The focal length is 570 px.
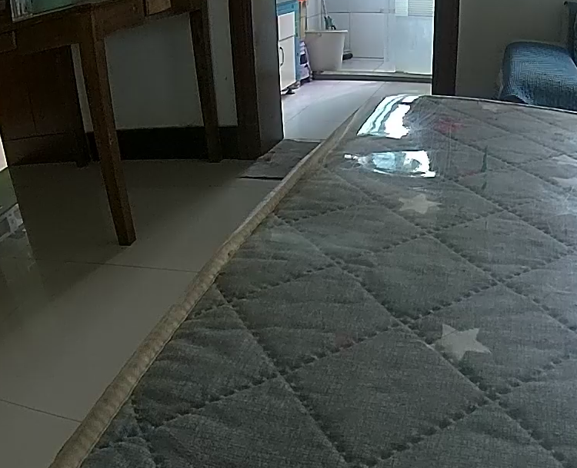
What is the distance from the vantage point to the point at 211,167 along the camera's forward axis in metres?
2.227

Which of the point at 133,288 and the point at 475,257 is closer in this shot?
the point at 475,257

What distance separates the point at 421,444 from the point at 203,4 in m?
2.113

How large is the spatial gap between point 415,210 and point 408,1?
3751mm

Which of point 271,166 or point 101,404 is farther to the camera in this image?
point 271,166

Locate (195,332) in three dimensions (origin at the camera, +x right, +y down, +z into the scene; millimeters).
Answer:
(-34, 34, 201)

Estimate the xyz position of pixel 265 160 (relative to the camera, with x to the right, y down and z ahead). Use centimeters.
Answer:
(-9.5, -28.4, 222.0)

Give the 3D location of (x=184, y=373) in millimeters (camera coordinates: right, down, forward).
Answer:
(-35, 44, 181)

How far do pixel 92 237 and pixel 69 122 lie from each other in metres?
0.926

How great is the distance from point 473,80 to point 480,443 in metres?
1.830

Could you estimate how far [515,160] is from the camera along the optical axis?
0.337m

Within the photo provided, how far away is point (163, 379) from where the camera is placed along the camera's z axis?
0.180 meters

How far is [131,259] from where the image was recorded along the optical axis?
1641 mm

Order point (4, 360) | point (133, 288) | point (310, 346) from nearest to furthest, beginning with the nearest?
1. point (310, 346)
2. point (4, 360)
3. point (133, 288)

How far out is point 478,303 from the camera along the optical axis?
20.3cm

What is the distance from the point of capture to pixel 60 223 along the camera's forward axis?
1950 mm

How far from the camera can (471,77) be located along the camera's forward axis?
178.8 centimetres

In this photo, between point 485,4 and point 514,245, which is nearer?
point 514,245

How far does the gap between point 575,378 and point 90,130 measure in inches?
100.95

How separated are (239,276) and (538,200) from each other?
0.531 feet

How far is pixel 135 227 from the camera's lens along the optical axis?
182.2cm

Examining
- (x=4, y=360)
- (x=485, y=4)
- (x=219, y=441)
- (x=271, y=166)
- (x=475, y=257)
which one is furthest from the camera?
(x=271, y=166)

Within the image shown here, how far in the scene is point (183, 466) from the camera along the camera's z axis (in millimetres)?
147
